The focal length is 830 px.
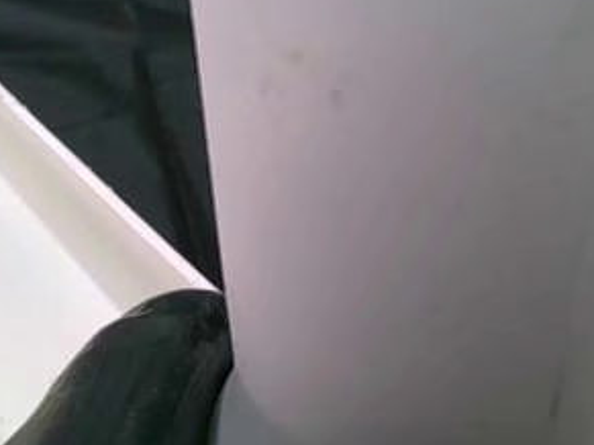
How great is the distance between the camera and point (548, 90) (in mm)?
52

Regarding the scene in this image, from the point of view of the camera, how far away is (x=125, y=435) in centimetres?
6.5

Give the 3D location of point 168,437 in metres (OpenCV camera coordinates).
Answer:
(-0.010, 0.017, 0.066)

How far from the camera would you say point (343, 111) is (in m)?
0.053

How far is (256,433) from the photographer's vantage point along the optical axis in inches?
2.57

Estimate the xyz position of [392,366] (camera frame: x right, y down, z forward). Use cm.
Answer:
(0.7, 1.0, 5.6)

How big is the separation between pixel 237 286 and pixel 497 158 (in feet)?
0.075

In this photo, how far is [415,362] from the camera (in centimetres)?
5.5

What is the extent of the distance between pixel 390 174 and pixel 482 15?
0.012 meters

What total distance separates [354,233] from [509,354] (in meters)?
0.013

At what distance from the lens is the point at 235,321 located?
0.217ft

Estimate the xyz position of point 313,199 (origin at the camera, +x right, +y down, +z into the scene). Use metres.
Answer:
(0.001, -0.002, 0.054)

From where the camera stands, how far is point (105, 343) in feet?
0.252

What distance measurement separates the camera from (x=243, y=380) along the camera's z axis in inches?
2.59

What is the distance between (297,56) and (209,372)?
0.103 ft

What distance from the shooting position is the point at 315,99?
5.3 centimetres
